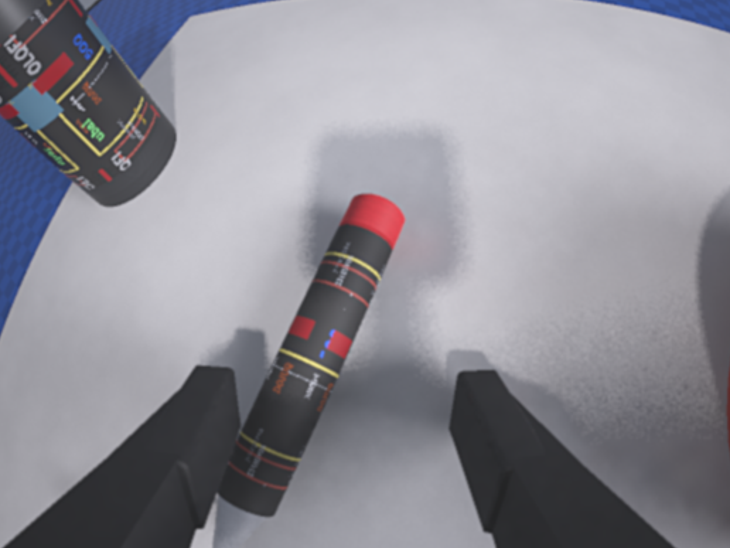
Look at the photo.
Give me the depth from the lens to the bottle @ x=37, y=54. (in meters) 0.091 m.
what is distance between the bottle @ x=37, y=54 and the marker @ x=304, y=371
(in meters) 0.127 m.
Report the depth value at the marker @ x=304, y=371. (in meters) 0.094 m.
